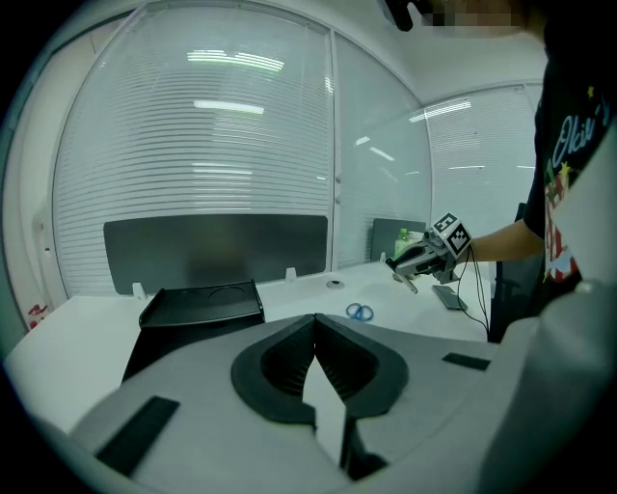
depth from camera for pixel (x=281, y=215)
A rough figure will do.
Depth: 0.49 metres.
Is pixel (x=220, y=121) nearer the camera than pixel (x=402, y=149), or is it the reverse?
Pixel (x=220, y=121) is closer to the camera.
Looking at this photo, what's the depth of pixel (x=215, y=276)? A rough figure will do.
It's about 0.41 metres away.
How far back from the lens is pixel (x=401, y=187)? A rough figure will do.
Depth: 0.89 metres.
